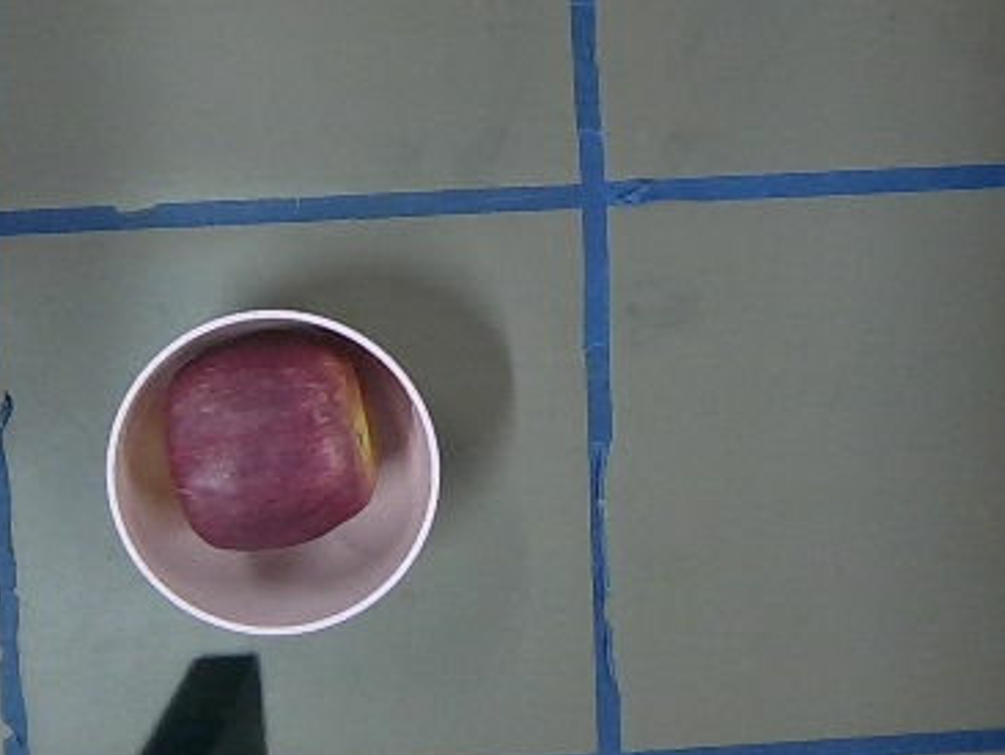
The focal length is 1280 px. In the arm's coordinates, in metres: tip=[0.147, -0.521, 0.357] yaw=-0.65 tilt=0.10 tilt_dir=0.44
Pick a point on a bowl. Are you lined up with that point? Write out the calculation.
Bowl: pixel (300, 588)
Spot straight below the gripper: (546, 351)
Offset right in the image ≈ -0.096 m
Offset up in the image ≈ -0.084 m
Image right, in the arm's axes = (cos(yaw), sin(yaw)) = (cos(-0.65), sin(-0.65)) = (0.796, -0.605)
Image up, in the arm's axes = (-sin(yaw), cos(yaw)) = (0.605, 0.796)
Move = offset right × image right + offset up × image up = -0.096 × (0.796, -0.605) + (-0.084) × (0.605, 0.796) = (-0.127, -0.009) m
Goal = tip + move = (0.147, -0.521) + (-0.127, -0.009) = (0.020, -0.530) m
Distance to move = √((-0.127)² + (-0.009)²) = 0.127 m
Lined up (within 0.02 m)? 0.127 ≥ 0.02, so no
